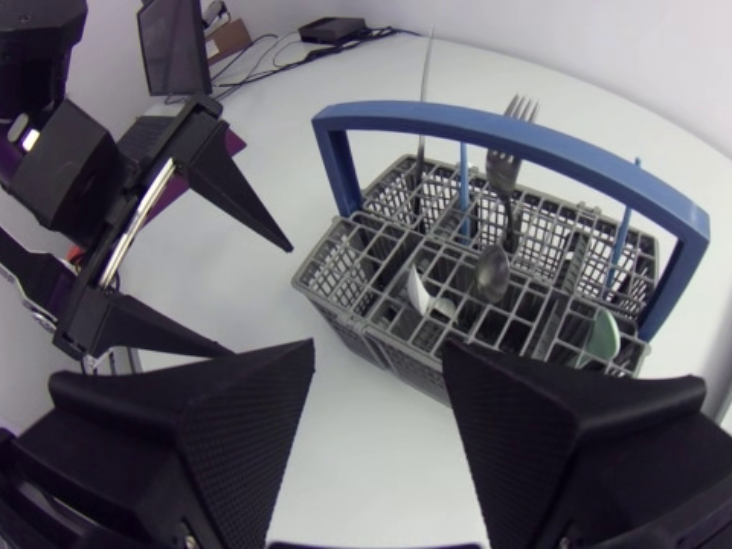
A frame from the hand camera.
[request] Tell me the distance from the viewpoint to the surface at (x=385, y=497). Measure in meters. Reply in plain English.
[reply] The surface at (x=385, y=497) lies at roughly 0.241 m from the camera.
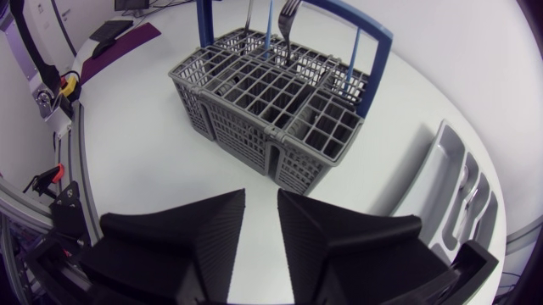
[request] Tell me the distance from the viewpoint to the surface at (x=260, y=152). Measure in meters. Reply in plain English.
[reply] The surface at (x=260, y=152) lies at roughly 0.219 m from the camera.
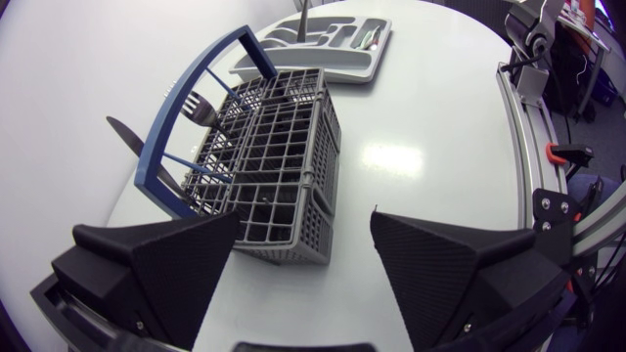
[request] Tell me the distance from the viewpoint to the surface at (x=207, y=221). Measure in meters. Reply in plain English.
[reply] The surface at (x=207, y=221) lies at roughly 0.075 m from the camera.
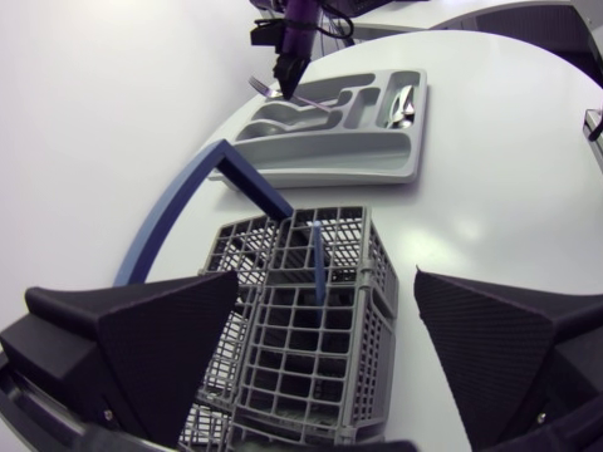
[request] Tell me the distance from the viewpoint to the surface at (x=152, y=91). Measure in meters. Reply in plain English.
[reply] The surface at (x=152, y=91) lies at roughly 0.641 m from the camera.
